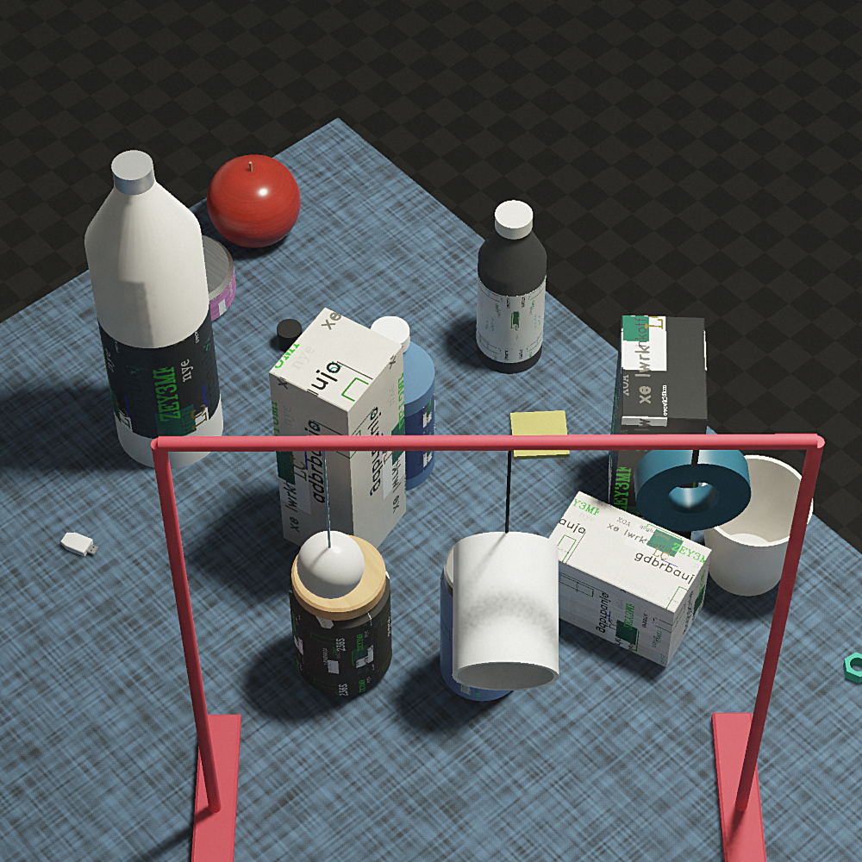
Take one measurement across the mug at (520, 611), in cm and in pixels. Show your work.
Real span ≈ 6.5 cm
Opposite edges: (452, 611), (558, 611)
Span in the image = 558 - 452 = 106 px
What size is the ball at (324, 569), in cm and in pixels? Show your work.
Real span ≈ 4.1 cm
Opposite edges: (306, 588), (353, 541)
Span in the image = √((353 - 306)² + (588 - 541)²) = 66 px
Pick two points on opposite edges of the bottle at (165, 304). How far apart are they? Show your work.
Real span ≈ 8.6 cm
Opposite edges: (97, 316), (208, 298)
Span in the image = √((208 - 97)² + (316 - 298)²) = 112 px
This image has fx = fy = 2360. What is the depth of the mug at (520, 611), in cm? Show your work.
Distance from the camera = focal length × real span / span in the image = 2360 × 6.5 / 106 = 144.7 cm
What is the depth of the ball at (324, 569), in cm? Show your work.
Distance from the camera = focal length × real span / span in the image = 2360 × 4.1 / 66 = 146.6 cm
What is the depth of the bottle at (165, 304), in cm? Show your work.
Distance from the camera = focal length × real span / span in the image = 2360 × 8.6 / 112 = 181.2 cm
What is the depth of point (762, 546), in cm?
178.7
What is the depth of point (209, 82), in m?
3.346
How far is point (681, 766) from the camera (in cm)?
177.0
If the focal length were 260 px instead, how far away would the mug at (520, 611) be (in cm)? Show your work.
Distance from the camera = focal length × real span / span in the image = 260 × 6.5 / 106 = 15.9 cm
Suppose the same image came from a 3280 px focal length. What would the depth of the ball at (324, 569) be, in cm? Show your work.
Distance from the camera = focal length × real span / span in the image = 3280 × 4.1 / 66 = 203.8 cm
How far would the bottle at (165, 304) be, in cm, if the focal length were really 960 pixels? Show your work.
Distance from the camera = focal length × real span / span in the image = 960 × 8.6 / 112 = 73.7 cm
